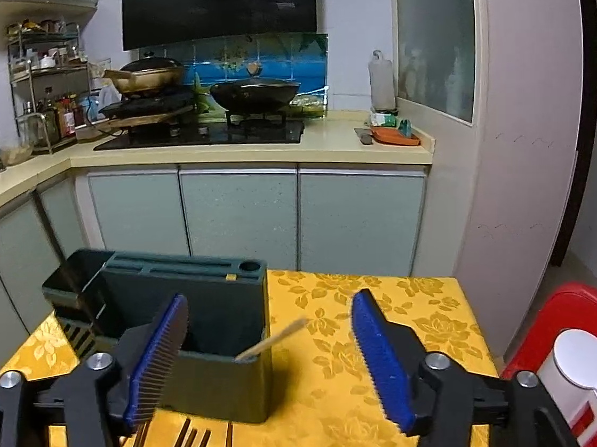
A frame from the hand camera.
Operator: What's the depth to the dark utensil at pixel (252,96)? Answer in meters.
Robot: 1.005 meters
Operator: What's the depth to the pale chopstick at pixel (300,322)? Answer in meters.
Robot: 0.211 meters
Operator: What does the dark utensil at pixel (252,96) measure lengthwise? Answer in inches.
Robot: 11.2 inches
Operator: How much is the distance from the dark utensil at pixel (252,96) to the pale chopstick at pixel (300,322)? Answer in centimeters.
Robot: 91.8 centimeters
